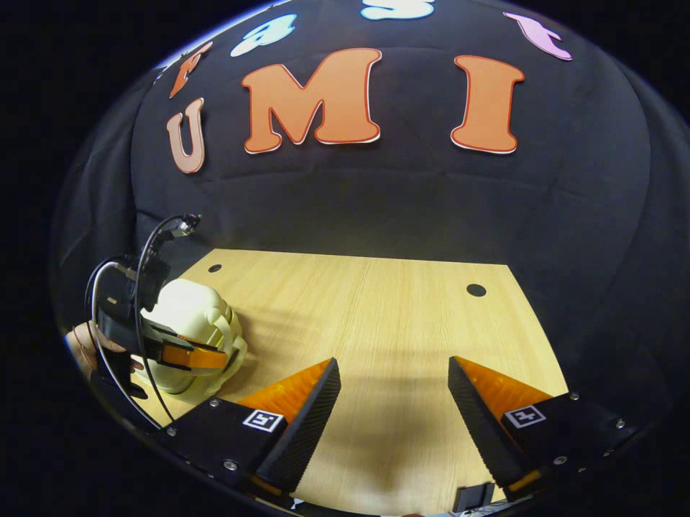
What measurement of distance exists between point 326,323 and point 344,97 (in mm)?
565

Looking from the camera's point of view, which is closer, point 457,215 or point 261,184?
point 457,215

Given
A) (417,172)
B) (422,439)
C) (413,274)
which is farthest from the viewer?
(413,274)

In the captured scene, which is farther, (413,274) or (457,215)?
(413,274)

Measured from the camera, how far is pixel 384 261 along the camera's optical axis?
2.227 ft

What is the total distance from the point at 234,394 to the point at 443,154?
0.699m

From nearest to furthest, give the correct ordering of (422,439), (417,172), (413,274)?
1. (422,439)
2. (417,172)
3. (413,274)

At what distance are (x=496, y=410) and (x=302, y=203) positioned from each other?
63.9 cm

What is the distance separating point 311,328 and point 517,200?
0.604m

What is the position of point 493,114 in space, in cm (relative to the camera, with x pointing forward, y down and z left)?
(33.2, -36.9, -30.0)

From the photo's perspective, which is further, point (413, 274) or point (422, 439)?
point (413, 274)

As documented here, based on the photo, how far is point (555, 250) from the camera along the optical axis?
1.564 feet

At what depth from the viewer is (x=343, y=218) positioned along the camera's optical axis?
62.7 cm

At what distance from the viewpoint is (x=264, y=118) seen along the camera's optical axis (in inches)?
18.08

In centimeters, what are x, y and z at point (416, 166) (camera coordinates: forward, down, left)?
(47.5, -24.4, -15.5)

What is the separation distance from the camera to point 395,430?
0.248 m

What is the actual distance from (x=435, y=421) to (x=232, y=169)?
822 millimetres

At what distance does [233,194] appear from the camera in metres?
0.652

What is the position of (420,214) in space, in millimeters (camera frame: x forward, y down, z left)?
(559, -130, -189)

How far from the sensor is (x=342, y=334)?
1.463 ft

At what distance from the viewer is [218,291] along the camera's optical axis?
624 mm

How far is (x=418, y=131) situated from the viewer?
0.415 meters

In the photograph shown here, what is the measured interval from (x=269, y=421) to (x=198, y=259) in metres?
1.083
